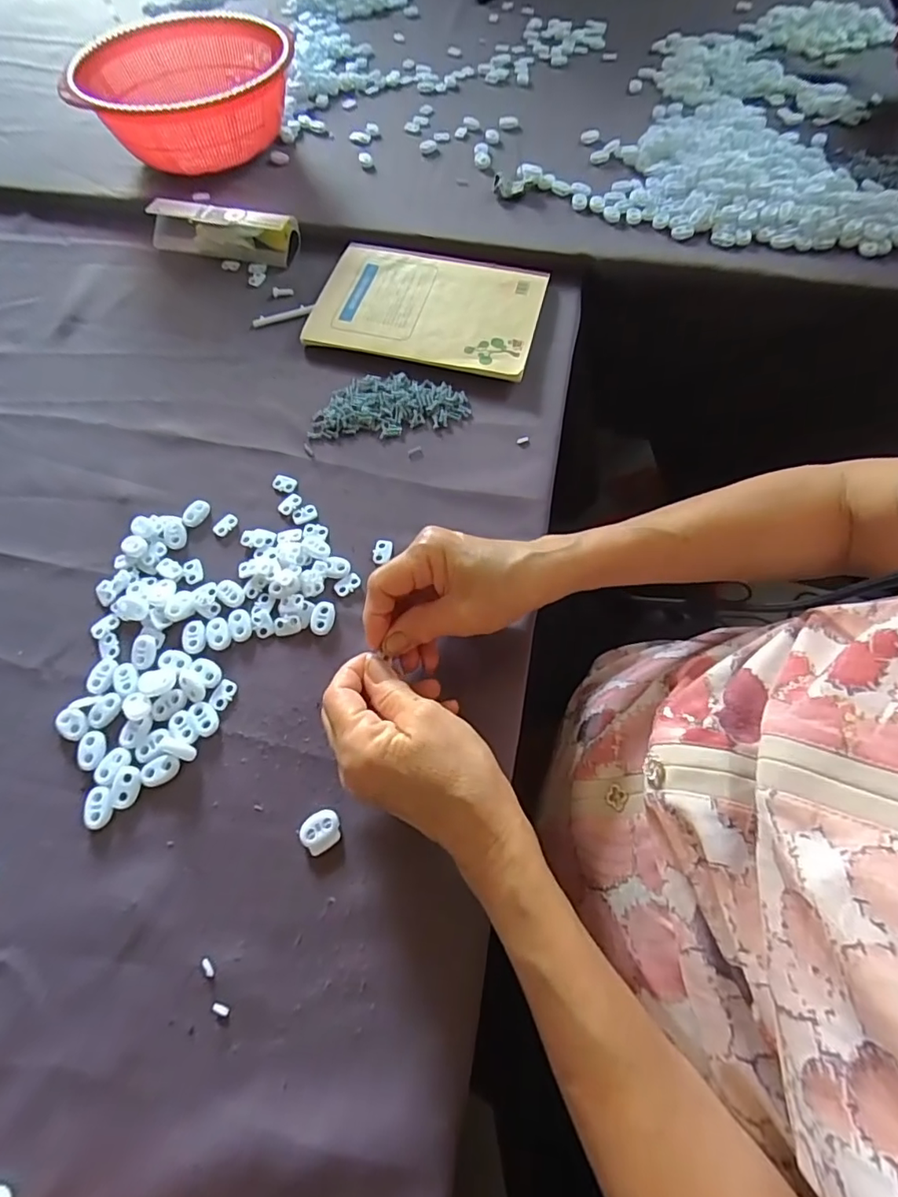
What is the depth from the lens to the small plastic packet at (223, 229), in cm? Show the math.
Opposite edges: (146, 211), (300, 235)
Physical size parallel to the image plane ~ 16.2 cm
Size in pixels = sqrt((300 - 146)**2 + (235 - 211)**2) = 156 px
Focal length ~ 540 px
Depth = focal length * physical size / size in pixels = 540 * 16.2 / 156 = 56.1 cm
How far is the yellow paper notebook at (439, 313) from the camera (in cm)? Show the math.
Opposite edges: (320, 292), (535, 330)
Physical size parallel to the image plane ~ 20.6 cm
Size in pixels = sqrt((535 - 320)**2 + (330 - 292)**2) = 218 px
Depth = focal length * physical size / size in pixels = 540 * 20.6 / 218 = 51.0 cm
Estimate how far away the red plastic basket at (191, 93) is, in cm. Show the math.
Opposite edges: (59, 93), (285, 93)
Physical size parallel to the image plane ~ 25.5 cm
Size in pixels = 285 - 59 = 226 px
Depth = focal length * physical size / size in pixels = 540 * 25.5 / 226 = 60.9 cm
